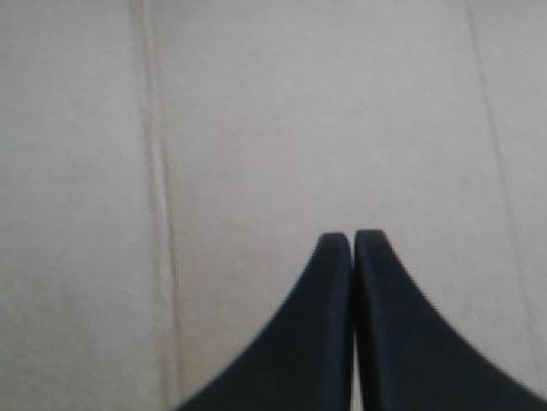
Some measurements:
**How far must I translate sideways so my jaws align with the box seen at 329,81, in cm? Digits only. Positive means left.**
0.9

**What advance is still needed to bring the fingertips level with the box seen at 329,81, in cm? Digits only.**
18.7

